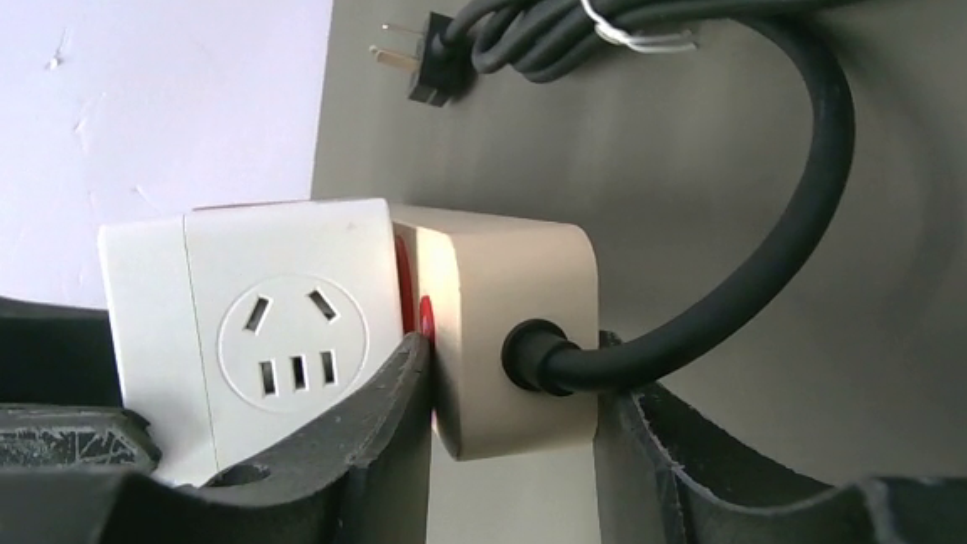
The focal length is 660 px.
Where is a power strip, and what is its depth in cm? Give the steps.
Location: (502, 324)
Edges: (115, 355), (597, 310)
Span in pixels = sqrt((597 - 115)^2 + (355 - 310)^2) = 484 px
Real span: about 9.8 cm
Distance = focal length * real span / span in pixels = 660 * 9.8 / 484 = 13.4 cm
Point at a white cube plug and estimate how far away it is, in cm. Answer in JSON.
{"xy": [252, 324], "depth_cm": 13.9}
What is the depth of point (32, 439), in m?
0.125
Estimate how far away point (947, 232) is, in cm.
11.5
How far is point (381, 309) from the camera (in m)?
0.148
